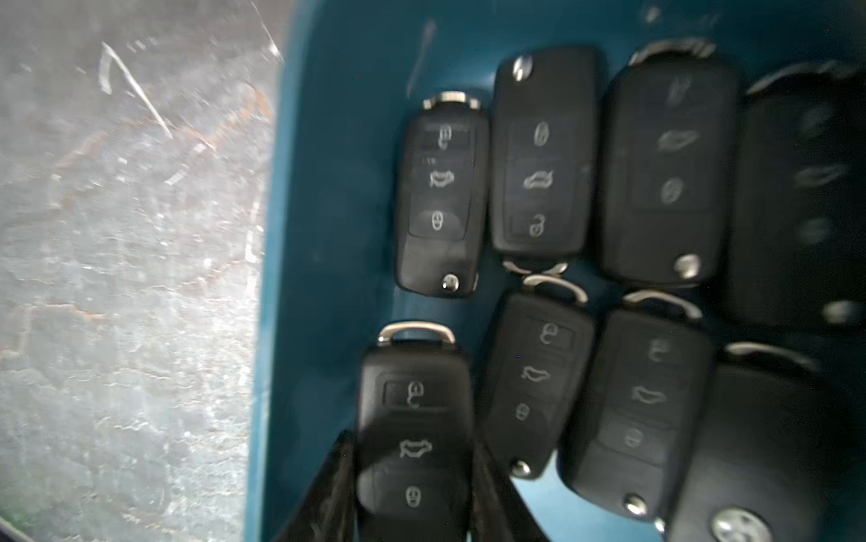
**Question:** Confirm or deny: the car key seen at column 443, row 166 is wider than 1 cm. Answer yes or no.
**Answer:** yes

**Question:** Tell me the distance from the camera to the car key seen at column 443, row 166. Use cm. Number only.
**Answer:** 10.5

